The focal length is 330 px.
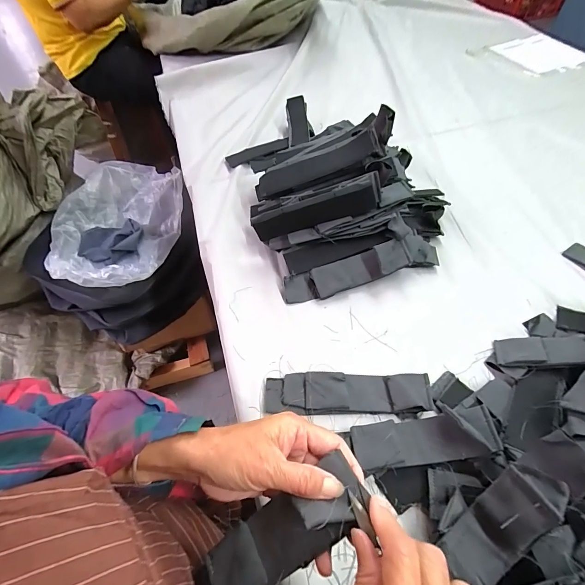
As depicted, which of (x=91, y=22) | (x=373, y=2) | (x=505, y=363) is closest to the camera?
(x=505, y=363)

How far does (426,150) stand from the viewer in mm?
757

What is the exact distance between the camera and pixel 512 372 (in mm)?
409

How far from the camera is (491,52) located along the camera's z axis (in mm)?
1082

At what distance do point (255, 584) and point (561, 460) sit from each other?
10.58 inches

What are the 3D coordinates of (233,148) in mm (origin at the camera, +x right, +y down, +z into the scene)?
(-131, -321, 730)

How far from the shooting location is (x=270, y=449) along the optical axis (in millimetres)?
242

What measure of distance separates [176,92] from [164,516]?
99.9 cm

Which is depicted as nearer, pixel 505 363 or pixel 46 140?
pixel 505 363

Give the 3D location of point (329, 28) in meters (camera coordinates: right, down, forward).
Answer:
(0.141, -1.002, 1.240)

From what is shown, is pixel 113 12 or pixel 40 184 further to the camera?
pixel 113 12

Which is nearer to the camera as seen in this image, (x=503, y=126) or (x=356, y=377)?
(x=356, y=377)

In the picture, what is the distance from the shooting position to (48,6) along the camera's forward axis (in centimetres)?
104.1

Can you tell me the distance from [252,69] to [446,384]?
1024 mm

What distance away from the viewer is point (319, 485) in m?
0.23

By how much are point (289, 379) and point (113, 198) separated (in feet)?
2.83

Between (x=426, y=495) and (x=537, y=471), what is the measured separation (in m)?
0.11

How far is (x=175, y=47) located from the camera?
1053 millimetres

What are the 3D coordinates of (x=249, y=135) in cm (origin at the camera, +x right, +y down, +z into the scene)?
(-10.0, -36.6, 76.1)

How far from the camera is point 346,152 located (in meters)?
0.49

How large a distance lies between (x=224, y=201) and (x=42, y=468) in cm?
53.9

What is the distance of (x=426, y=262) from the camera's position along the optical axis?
51.8cm

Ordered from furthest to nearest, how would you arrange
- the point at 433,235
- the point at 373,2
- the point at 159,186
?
1. the point at 373,2
2. the point at 159,186
3. the point at 433,235
